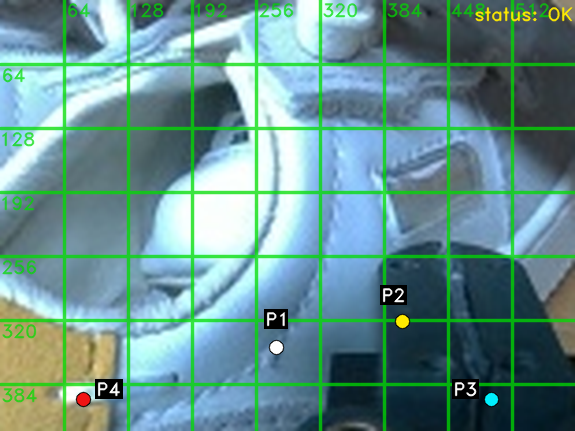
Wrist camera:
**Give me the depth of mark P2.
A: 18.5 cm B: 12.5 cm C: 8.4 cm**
C

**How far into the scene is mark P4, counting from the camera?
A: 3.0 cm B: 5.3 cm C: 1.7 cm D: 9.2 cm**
D

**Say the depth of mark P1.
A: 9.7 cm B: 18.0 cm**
A

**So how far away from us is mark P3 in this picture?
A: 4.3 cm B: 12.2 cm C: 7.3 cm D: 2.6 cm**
C

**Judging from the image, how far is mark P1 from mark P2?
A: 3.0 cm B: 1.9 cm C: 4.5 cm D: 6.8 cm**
B

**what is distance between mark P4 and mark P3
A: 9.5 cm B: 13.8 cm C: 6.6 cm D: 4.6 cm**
D

